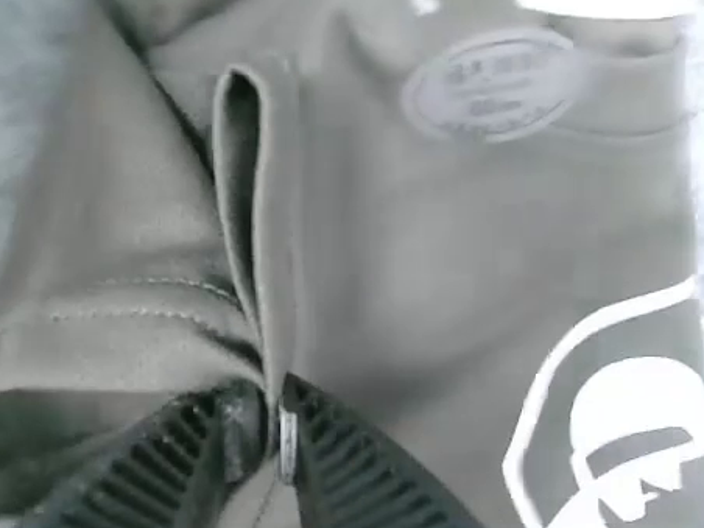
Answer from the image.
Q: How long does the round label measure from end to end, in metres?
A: 0.043m or so.
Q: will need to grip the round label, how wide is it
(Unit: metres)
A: My estimate is 0.025m.
